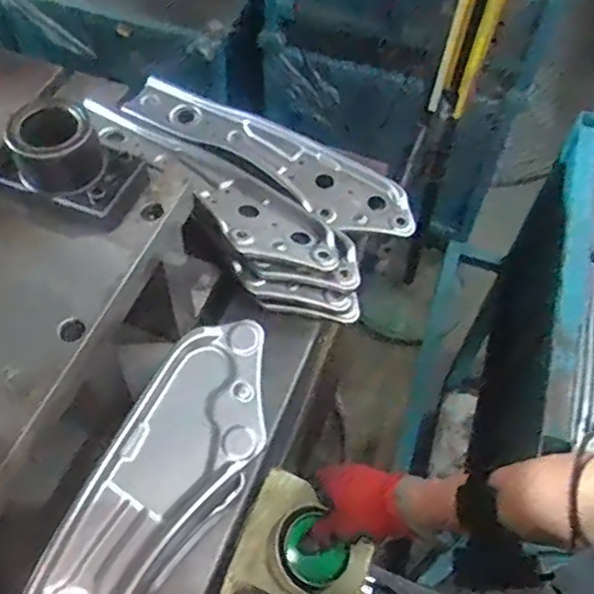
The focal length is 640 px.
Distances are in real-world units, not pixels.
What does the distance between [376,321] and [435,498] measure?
1.50 metres

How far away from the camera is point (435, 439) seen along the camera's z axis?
1643mm

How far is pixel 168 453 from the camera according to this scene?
58.9cm

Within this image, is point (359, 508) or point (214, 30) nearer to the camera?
point (359, 508)

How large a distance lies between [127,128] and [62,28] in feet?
4.36

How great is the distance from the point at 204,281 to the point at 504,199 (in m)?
1.00

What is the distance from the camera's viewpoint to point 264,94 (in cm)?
204.2

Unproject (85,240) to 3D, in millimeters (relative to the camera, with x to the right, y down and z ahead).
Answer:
(-186, -50, 561)

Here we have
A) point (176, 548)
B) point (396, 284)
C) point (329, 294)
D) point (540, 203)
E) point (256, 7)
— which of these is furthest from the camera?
point (396, 284)

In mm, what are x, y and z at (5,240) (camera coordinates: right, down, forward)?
(-261, -51, 568)

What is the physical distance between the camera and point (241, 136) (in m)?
0.89

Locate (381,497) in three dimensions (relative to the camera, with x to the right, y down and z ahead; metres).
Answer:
(0.080, 0.190, 0.604)

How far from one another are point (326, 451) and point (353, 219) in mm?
1148

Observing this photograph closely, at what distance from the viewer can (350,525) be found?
60.6 cm

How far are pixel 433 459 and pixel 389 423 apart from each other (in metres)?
0.26

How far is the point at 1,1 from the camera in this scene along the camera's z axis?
197.3cm

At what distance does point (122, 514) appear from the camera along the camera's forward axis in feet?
1.71

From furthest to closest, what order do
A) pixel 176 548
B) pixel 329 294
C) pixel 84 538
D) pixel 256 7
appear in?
1. pixel 256 7
2. pixel 329 294
3. pixel 176 548
4. pixel 84 538

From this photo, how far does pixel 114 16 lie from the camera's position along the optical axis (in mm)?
1933

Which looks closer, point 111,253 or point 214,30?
point 111,253

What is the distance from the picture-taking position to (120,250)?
55.9 cm

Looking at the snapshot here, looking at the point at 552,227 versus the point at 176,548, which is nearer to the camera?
the point at 176,548

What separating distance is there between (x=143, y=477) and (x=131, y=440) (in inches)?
2.07
